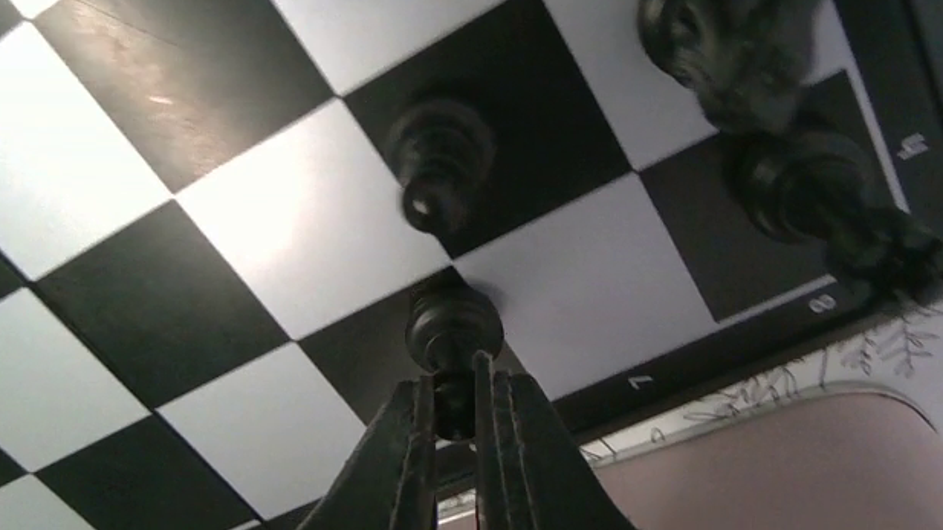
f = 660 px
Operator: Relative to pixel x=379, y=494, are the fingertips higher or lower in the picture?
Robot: higher
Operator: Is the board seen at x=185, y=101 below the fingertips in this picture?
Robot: no
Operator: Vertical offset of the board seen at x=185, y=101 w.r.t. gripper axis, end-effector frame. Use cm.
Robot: 4.1 up
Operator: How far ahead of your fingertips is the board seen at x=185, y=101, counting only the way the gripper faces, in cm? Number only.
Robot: 1.8
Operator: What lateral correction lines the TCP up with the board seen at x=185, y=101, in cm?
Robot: 4.1 left
